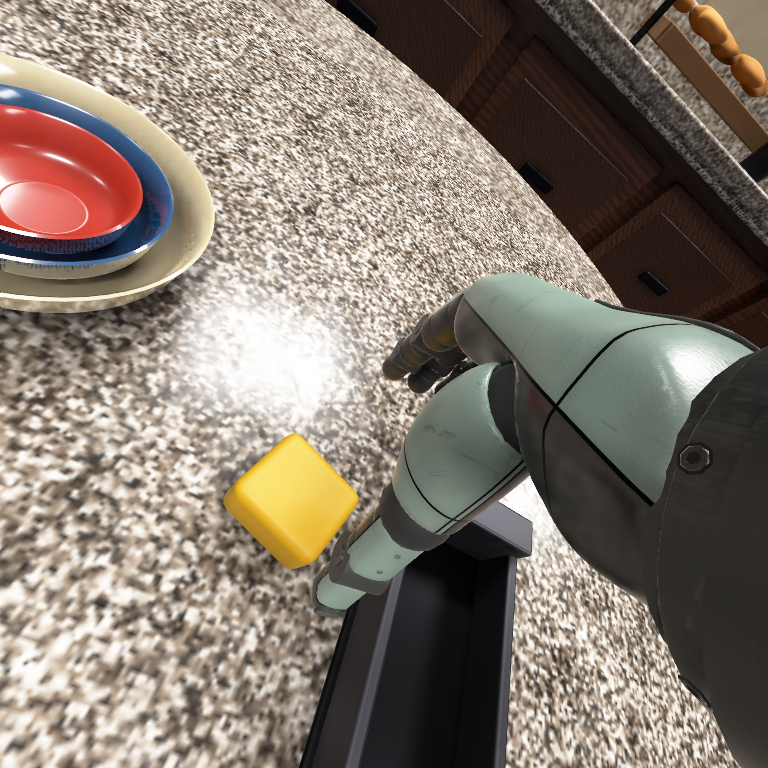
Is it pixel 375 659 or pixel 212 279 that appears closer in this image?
pixel 375 659

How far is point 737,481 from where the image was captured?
0.130 ft

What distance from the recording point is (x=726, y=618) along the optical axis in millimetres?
38

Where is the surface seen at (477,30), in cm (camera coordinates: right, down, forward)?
(32.8, -123.9, 138.8)

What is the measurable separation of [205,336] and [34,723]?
23.9 centimetres

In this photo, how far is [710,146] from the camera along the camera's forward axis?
1.301m

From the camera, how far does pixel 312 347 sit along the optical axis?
0.370m

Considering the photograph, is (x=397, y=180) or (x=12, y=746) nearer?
(x=12, y=746)

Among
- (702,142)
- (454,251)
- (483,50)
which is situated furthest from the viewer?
(483,50)

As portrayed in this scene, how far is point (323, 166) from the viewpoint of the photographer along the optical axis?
51.5cm

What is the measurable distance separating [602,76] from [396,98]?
3.857 ft

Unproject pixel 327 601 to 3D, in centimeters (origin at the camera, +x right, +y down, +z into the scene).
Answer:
(-2.0, 7.6, 13.8)

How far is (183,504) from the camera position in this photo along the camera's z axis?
0.257 meters

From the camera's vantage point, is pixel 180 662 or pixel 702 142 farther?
pixel 702 142

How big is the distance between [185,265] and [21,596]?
209mm

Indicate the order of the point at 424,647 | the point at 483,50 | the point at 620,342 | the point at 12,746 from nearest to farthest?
1. the point at 620,342
2. the point at 12,746
3. the point at 424,647
4. the point at 483,50

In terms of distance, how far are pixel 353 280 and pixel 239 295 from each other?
0.136 m

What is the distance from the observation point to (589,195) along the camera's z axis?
1660 millimetres

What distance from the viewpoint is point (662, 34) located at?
4.316ft

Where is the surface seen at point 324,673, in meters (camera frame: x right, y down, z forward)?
(-0.038, 0.186, 0.255)

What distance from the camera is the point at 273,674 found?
24.1 centimetres

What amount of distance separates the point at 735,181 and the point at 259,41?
1.593 meters

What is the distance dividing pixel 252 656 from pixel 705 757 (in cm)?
47.2
